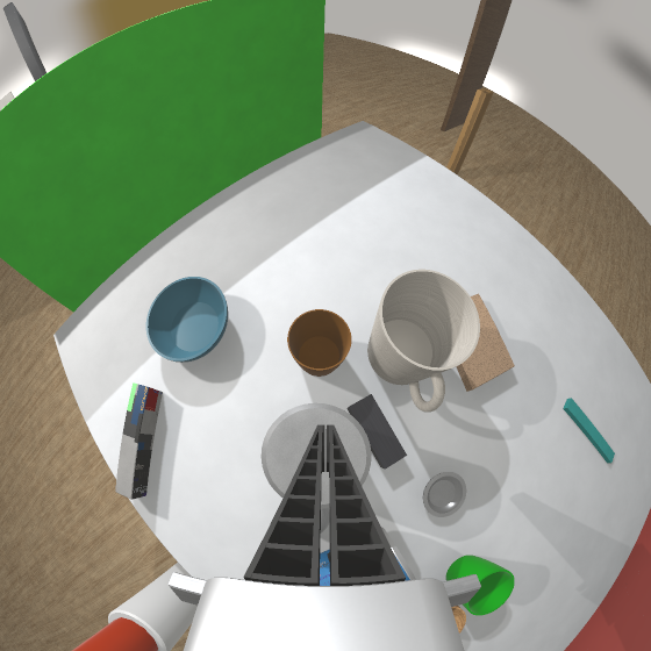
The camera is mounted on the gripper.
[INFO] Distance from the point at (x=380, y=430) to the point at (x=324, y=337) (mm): 117 millimetres
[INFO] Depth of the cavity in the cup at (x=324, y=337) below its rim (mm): 56 millimetres
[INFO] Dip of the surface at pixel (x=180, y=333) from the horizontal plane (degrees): 0 degrees
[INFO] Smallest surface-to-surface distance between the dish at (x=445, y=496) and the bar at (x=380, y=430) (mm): 41 millimetres
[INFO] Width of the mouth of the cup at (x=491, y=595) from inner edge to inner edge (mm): 52 millimetres
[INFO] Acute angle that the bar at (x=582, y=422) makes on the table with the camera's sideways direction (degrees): 44 degrees
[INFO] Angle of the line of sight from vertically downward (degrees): 22 degrees
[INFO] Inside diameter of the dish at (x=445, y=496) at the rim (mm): 42 millimetres
